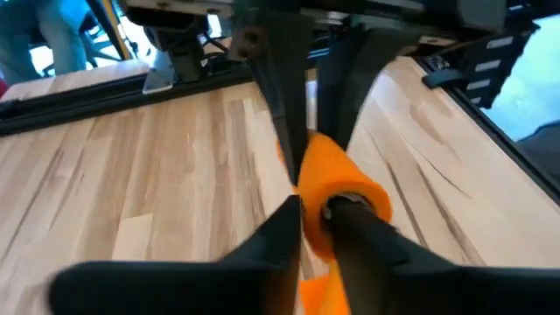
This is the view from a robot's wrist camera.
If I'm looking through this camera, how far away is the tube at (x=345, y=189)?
It's about 9.4 cm away.
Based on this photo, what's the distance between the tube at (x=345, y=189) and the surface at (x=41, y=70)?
~257.4 cm
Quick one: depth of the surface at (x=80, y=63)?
That's 176.8 cm.
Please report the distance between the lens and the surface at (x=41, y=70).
193.3 cm.
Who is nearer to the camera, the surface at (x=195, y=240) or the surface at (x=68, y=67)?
That's the surface at (x=195, y=240).
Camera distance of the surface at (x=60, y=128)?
Estimated at 47.2 cm.
